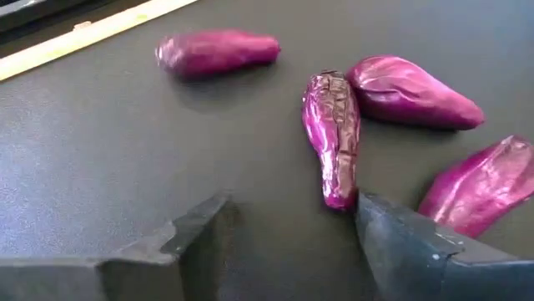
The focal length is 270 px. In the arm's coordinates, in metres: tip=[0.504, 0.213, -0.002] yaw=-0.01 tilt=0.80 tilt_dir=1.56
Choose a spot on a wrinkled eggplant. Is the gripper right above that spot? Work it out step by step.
Wrinkled eggplant: pixel (332, 133)
Where the gripper would land: (294, 200)
Offset right in the picture ≈ 0.015 m
Offset up in the picture ≈ 0.023 m
Picture right, in the arm's axes = (cos(yaw), sin(yaw)) = (cos(-0.01), sin(-0.01)) = (1.000, -0.010)
Picture up, in the arm's axes = (-sin(yaw), cos(yaw)) = (0.010, 1.000)
Move = offset right × picture right + offset up × picture up = 0.015 × (1.000, -0.010) + 0.023 × (0.010, 1.000) = (0.015, 0.023) m
Goal = tip + move = (0.504, 0.213) + (0.015, 0.023) = (0.519, 0.236) m
Distance to move = √(0.015² + 0.023²) = 0.027 m
Lined up (within 0.02 m)? 0.027 ≥ 0.02, so no
